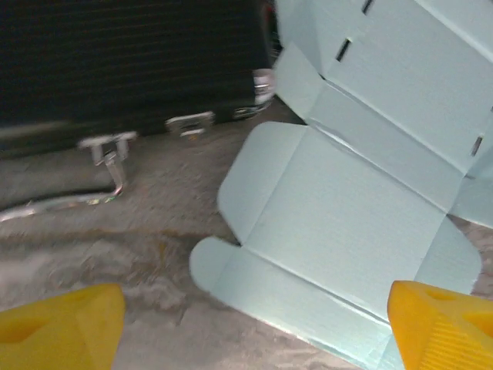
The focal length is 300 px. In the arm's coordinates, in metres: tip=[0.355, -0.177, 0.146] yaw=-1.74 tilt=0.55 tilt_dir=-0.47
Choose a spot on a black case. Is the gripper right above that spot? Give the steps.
Black case: pixel (123, 62)
Where the gripper would land: (222, 247)
Error right in the picture ≈ -0.056 m
Error up in the picture ≈ 0.101 m
Picture right, in the arm's axes = (cos(yaw), sin(yaw)) = (cos(-1.74), sin(-1.74)) = (-0.168, -0.986)
Picture up, in the arm's axes = (-sin(yaw), cos(yaw)) = (0.986, -0.168)
Move = error right × picture right + error up × picture up = -0.056 × (-0.168, -0.986) + 0.101 × (0.986, -0.168) = (0.109, 0.038) m
Goal = tip + move = (0.355, -0.177) + (0.109, 0.038) = (0.464, -0.139) m
Distance to move = √(0.109² + 0.038²) = 0.115 m
Lined up (within 0.02 m)? 0.115 ≥ 0.02, so no
